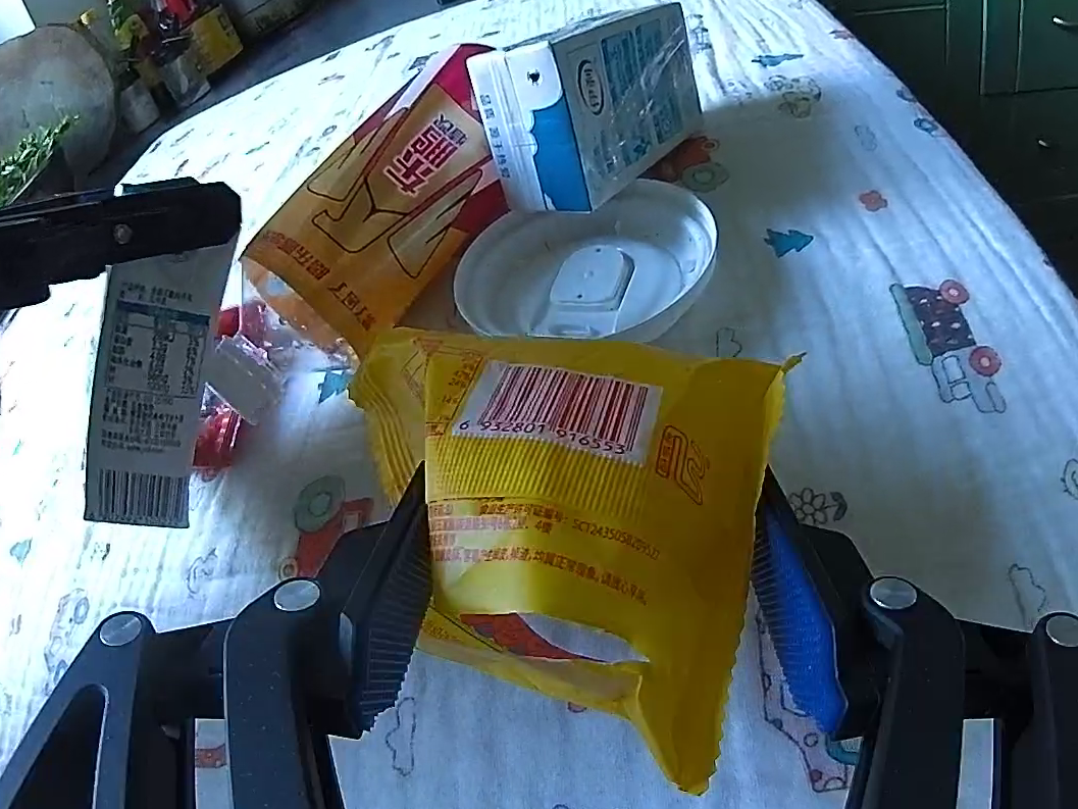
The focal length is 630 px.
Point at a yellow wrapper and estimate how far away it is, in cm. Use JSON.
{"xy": [593, 476], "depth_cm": 9.4}
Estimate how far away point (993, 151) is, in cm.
78.1
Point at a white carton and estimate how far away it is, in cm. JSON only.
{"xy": [587, 103], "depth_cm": 21.6}
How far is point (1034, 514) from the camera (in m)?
0.13
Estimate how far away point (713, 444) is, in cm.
10.5
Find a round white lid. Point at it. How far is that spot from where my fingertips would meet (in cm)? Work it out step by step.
Where the fingertips would meet: pixel (593, 490), depth ≈ 12.9 cm
Round white lid: pixel (621, 269), depth ≈ 22.4 cm
Ahead = object depth - fingertip depth = 22.4 - 12.9 = 9.5 cm
Right of the fingertips ≈ 1.1 cm
Down from the fingertips ≈ -5.3 cm
Straight-line distance = sqrt(ahead^2 + right^2 + down^2) = sqrt(9.5^2 + 1.1^2 + (-5.3)^2) = 10.9 cm
